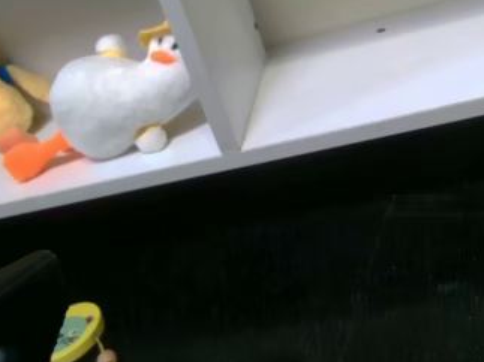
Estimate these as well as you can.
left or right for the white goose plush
left
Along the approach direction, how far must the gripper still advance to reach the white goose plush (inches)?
8.9 in
